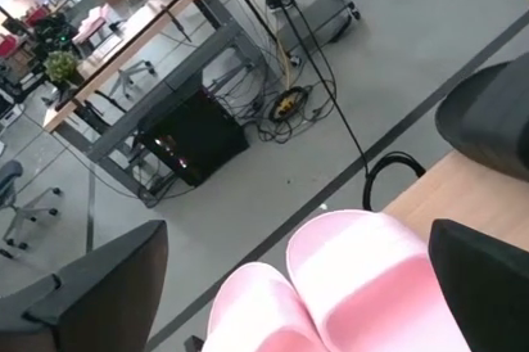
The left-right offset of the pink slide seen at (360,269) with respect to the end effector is 5.2 centimeters to the right.
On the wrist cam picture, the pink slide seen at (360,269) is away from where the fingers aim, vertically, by 10.0 centimeters down.
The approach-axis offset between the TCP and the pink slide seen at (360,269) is 13.8 centimeters.
